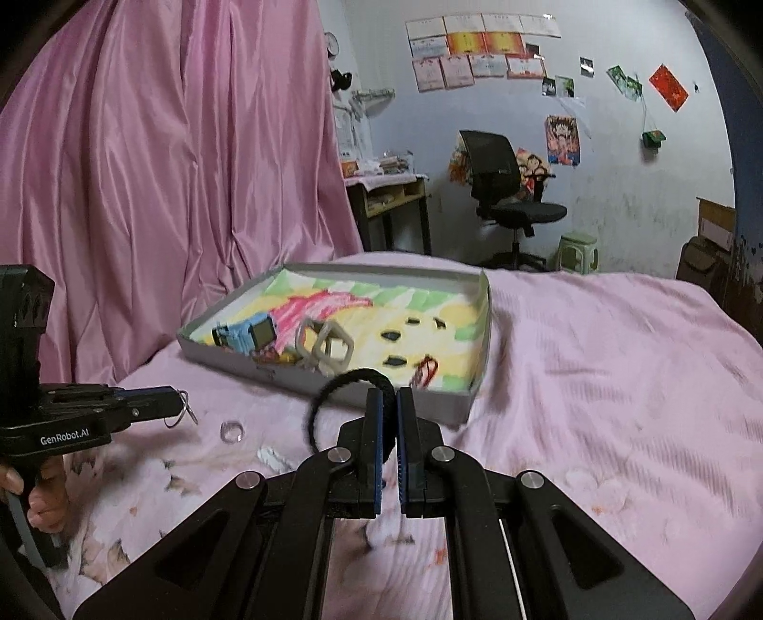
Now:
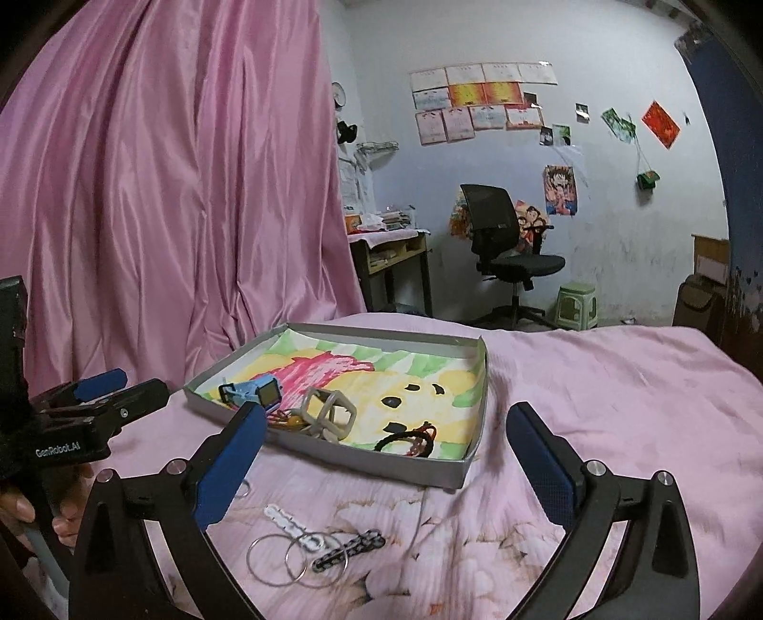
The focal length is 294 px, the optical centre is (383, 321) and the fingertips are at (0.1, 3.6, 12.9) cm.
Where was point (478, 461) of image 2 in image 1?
[482, 398]
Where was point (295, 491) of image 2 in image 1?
[290, 431]
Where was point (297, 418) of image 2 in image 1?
[292, 353]
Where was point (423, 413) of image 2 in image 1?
[424, 347]
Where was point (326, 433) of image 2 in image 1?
[322, 367]
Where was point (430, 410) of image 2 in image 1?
[431, 344]
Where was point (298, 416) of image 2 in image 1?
[293, 350]
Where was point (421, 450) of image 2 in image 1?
[421, 384]
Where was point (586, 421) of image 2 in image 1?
[592, 361]
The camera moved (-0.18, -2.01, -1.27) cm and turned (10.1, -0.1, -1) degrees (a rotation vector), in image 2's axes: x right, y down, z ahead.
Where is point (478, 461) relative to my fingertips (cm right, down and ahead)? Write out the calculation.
Match in image 1: (482, 398)
Lens distortion: too large to triangulate
Estimated depth ≈ 23.1 cm
Right of the camera ≈ 8.5 cm
Down from the camera ≈ 12.5 cm
From the fingertips = (right, down, depth) − fingertips = (8.5, 12.5, 23.1) − (0.1, 3.6, 12.9) = (8.4, 8.9, 10.2) cm
Between the fingers? no
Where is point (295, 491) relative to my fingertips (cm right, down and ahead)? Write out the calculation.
Match in image 1: (290, 431)
Lens distortion: too large to triangulate
Estimated depth ≈ 20.8 cm
Right of the camera ≈ -7.4 cm
Down from the camera ≈ 14.2 cm
From the fingertips = (right, down, depth) − fingertips = (-7.4, 14.2, 20.8) − (0.1, 3.6, 12.9) = (-7.5, 10.6, 7.9) cm
Between the fingers? no
